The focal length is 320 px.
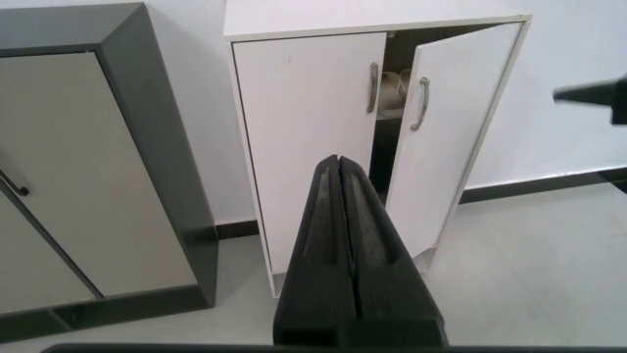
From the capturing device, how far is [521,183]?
1256 mm

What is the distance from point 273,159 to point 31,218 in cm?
48.5

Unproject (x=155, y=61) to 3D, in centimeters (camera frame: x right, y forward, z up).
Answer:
(-32.9, 68.4, 25.3)

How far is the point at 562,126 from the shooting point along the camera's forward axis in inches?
44.01

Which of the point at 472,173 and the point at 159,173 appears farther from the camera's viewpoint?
the point at 472,173

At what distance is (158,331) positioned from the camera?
0.924 m

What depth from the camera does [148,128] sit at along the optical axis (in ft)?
1.979

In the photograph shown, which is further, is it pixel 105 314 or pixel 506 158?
pixel 506 158

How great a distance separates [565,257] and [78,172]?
1402 mm

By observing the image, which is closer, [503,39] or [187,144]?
[503,39]

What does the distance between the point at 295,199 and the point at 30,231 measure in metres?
0.538

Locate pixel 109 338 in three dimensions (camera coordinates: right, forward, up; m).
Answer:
(-0.557, 0.892, -0.438)

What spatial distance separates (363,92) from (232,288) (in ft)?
2.444

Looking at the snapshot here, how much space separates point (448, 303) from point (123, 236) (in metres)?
0.900

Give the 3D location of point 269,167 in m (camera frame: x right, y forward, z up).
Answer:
(-0.080, 0.634, 0.026)

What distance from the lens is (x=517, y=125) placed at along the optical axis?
108.3cm

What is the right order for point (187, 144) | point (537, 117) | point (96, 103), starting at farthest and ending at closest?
point (537, 117) > point (187, 144) > point (96, 103)

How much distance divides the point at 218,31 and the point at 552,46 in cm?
90.6

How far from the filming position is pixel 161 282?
32.80 inches

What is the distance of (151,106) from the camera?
63.4 centimetres

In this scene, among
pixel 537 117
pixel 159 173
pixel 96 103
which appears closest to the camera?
pixel 96 103

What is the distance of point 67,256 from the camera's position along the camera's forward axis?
2.342 ft

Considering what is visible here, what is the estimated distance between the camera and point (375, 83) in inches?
21.68
